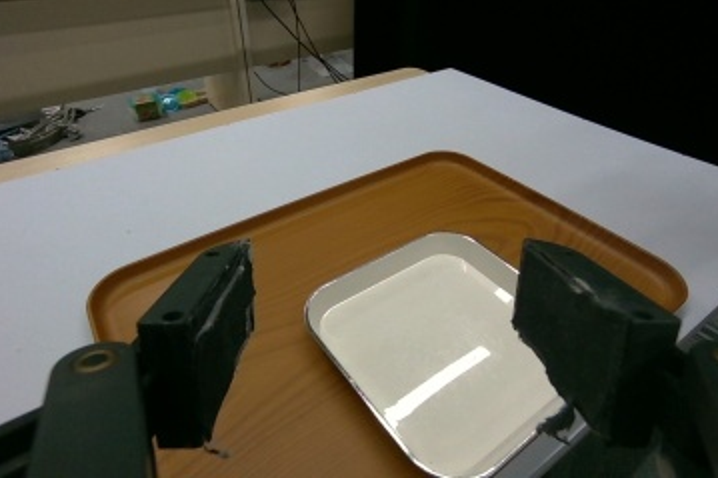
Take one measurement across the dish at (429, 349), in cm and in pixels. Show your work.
Physical size ≈ 15.8 cm
Edges: (380, 256), (522, 446)
Size in pixels = sqrt((522 - 380)^2 + (446 - 256)^2) = 237 px
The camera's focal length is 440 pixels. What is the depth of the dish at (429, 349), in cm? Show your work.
Depth = focal length * physical size / size in pixels = 440 * 15.8 / 237 = 29.3 cm
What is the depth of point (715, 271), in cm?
34.9
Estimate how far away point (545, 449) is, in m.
0.233
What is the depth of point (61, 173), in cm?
47.7
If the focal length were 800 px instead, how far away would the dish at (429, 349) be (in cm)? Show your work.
Depth = focal length * physical size / size in pixels = 800 * 15.8 / 237 = 53.3 cm
